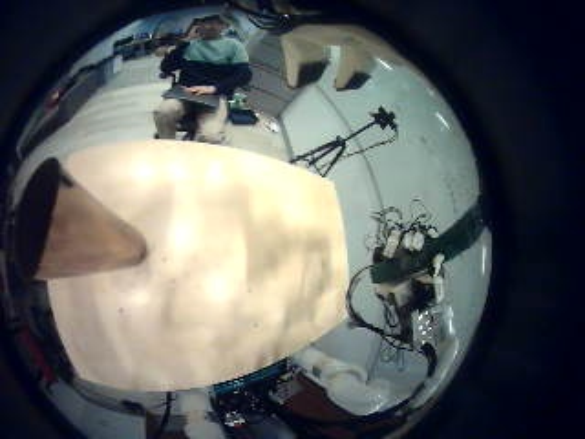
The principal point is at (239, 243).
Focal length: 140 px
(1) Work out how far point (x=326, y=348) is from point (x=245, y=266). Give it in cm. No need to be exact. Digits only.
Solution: 145
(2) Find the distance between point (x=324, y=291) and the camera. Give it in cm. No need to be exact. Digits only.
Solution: 51
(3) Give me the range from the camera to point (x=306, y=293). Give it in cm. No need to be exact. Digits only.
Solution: 46
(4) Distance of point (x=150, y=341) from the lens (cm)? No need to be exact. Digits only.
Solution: 25
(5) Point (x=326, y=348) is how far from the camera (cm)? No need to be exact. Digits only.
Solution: 101
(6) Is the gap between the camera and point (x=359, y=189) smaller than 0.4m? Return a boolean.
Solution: False
